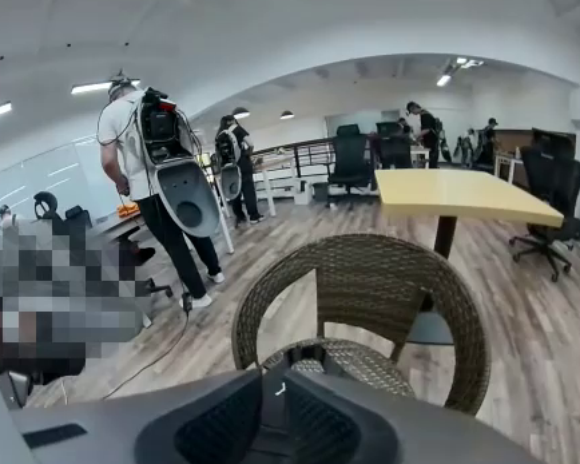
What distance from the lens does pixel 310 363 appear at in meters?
0.475

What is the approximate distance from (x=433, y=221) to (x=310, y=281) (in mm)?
1800

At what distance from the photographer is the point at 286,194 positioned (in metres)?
3.935

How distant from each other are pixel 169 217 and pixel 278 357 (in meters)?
1.066

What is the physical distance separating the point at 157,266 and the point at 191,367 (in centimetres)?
169.6

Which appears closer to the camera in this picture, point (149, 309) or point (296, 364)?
point (296, 364)

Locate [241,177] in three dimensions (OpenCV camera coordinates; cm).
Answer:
(-64.4, -75.2, 267.7)

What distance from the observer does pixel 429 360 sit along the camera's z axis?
0.751 metres

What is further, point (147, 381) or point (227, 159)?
point (227, 159)

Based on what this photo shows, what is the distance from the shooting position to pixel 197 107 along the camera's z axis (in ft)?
12.485

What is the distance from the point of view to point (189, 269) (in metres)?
1.270

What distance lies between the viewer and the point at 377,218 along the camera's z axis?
2.433 metres

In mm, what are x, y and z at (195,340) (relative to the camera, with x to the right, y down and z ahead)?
(-600, 676, 1069)

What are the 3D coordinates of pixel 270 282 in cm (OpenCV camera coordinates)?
(-5.1, 13.5, 52.3)

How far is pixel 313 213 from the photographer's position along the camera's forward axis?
292.7cm

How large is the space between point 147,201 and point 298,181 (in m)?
2.663

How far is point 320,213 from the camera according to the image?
2.911 metres

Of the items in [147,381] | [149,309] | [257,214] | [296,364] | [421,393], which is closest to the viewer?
[296,364]

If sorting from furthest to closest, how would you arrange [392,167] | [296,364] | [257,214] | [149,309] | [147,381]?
1. [257,214]
2. [392,167]
3. [149,309]
4. [147,381]
5. [296,364]

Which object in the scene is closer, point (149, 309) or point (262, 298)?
point (262, 298)

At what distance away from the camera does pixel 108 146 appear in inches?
33.95

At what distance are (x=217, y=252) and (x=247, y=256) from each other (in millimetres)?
460

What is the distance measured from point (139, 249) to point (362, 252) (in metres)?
1.670
